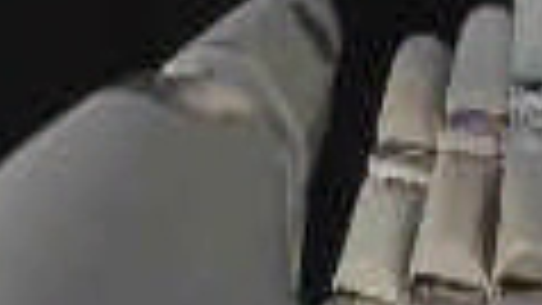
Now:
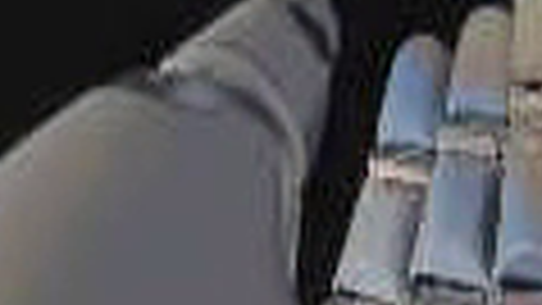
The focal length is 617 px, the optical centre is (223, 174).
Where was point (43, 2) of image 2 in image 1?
out of view
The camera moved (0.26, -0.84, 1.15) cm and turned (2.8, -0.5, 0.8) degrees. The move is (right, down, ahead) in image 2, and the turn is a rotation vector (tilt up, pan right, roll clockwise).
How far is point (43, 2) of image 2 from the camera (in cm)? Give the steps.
In image 1: out of view, so can't triangulate
Estimated depth ≈ 75.7 cm
